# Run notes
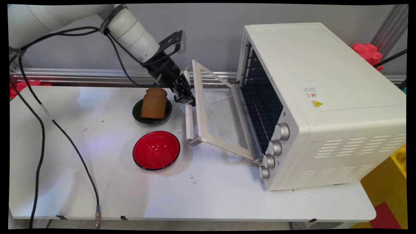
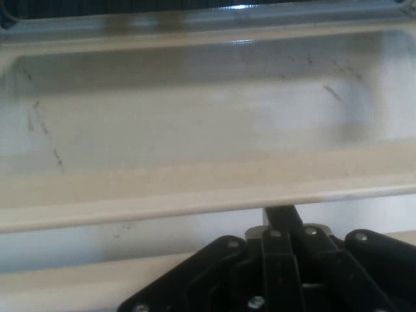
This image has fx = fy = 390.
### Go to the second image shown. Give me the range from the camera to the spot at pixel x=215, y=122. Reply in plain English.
38.0 cm, roughly.

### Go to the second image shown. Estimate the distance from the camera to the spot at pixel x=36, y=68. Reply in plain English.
Roughly 39.4 cm.

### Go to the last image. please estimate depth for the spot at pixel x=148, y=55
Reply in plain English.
Depth: 40.1 cm.

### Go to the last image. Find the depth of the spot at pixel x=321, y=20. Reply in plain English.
Estimated at 38.9 cm.

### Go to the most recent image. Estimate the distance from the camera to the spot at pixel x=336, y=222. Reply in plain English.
That's 36.6 cm.

